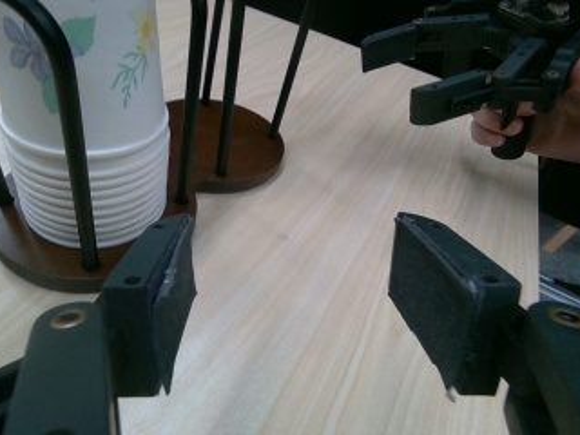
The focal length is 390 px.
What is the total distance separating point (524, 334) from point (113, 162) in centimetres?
14.6

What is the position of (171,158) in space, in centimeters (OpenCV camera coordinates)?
(-7.7, -3.8, 24.9)

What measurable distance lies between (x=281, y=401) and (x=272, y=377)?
11 millimetres

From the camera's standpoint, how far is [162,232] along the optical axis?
88mm

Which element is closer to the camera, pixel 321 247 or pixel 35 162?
pixel 35 162

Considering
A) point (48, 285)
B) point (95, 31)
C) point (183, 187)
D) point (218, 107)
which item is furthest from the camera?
point (218, 107)

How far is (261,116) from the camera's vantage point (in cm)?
31.5

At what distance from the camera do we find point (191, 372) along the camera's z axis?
163mm

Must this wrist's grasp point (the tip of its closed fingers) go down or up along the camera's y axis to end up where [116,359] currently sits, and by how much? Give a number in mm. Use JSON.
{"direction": "down", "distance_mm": 19}

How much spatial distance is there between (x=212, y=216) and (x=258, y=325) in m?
0.077

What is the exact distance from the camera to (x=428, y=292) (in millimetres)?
90

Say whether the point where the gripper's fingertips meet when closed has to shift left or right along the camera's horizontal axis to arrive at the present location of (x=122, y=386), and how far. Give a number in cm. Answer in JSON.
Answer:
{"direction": "left", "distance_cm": 3.1}

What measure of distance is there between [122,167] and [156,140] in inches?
0.81

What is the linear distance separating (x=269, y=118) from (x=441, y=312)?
0.913 feet

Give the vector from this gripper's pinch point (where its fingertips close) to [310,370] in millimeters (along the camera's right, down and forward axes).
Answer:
(9, 63, 65)

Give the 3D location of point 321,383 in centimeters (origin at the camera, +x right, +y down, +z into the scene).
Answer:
(1.4, 7.3, 17.5)

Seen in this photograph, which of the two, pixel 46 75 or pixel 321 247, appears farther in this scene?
pixel 321 247

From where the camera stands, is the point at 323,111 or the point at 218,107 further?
the point at 323,111

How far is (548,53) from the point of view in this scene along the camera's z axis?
24.2cm

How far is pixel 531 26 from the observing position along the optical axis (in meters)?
0.247

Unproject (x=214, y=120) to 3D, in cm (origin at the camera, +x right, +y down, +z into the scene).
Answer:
(-5.8, -7.4, 29.5)

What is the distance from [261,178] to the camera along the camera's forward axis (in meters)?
0.262

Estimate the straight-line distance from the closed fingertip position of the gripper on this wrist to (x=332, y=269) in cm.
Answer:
11.9

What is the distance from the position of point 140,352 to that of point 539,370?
0.216ft

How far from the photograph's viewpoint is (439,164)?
35.0 cm

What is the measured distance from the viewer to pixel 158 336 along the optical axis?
0.236 feet

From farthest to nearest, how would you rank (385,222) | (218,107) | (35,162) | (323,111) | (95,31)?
1. (323,111)
2. (218,107)
3. (385,222)
4. (35,162)
5. (95,31)
